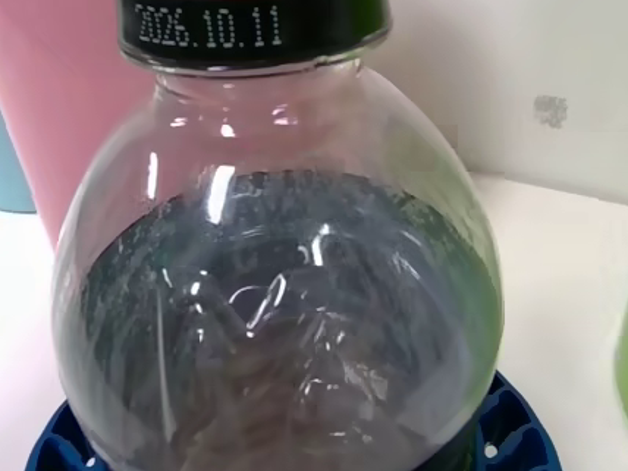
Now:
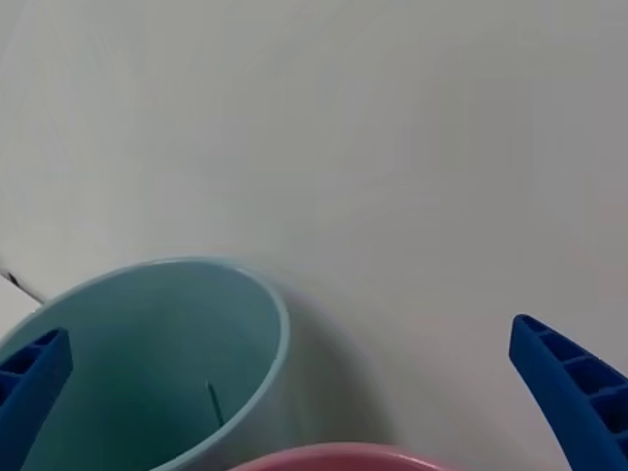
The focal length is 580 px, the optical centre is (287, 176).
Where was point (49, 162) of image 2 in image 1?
out of view
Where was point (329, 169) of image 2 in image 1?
out of view
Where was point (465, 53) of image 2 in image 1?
out of view
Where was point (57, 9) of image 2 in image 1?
out of view
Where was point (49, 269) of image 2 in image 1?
out of view
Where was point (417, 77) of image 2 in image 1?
out of view
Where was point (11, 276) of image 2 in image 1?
out of view
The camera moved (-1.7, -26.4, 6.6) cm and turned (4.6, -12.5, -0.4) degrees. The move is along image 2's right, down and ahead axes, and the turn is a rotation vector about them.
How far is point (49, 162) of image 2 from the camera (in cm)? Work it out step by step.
Match in image 1: out of view, so can't triangulate
Depth by eye: about 50.0 cm
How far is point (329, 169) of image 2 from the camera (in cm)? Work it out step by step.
Match in image 1: out of view, so can't triangulate
Depth by eye: about 27.6 cm
